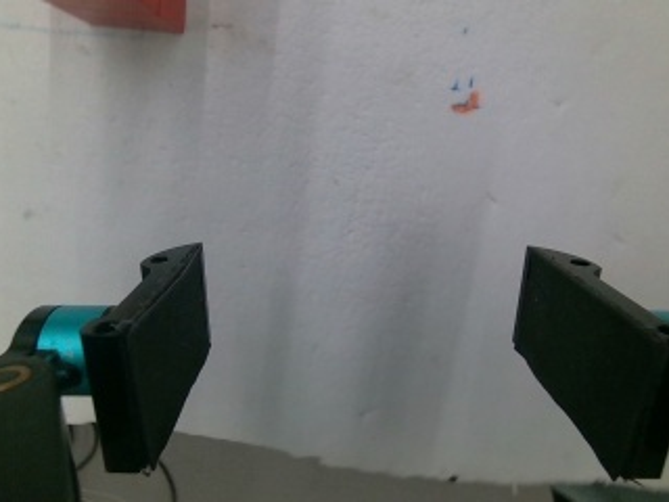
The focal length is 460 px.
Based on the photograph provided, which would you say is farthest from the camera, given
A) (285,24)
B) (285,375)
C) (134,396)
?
(285,375)

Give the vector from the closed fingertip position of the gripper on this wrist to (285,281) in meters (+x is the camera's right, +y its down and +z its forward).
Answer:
(-0.022, 0.003, 0.042)

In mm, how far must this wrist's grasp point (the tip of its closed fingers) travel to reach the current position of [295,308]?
50

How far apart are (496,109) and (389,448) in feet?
0.404

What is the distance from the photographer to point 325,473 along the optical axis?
17.0 centimetres

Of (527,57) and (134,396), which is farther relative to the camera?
(527,57)

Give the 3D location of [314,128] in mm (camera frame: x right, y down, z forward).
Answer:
(-7, -39, 146)

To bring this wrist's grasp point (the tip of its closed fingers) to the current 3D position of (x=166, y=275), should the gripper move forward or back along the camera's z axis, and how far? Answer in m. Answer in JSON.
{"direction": "back", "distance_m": 0.030}

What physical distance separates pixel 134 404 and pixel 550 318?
0.077 m

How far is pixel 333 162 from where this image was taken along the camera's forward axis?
5.81 inches

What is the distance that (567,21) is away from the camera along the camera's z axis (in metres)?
0.138

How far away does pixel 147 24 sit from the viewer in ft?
0.441

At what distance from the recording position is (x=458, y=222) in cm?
15.1

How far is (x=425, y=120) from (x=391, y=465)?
12.4 cm

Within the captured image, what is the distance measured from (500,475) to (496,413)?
26 mm

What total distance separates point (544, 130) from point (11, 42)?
0.174 metres

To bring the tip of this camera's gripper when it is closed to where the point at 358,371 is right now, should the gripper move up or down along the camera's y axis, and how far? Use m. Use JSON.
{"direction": "down", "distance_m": 0.035}

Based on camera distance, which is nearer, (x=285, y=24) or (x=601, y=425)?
(x=601, y=425)

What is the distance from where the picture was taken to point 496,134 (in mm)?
145

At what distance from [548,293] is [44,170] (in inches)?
6.20

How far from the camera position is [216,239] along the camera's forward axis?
0.154m

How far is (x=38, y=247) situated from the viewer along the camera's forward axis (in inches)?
6.14

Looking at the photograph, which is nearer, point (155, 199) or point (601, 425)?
point (601, 425)

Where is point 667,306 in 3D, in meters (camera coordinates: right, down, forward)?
(0.112, 0.019, 0.155)

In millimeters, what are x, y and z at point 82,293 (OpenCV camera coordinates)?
(-90, 15, 159)

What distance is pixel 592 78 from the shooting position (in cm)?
14.1

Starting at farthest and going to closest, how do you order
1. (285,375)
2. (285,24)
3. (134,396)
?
(285,375) → (285,24) → (134,396)
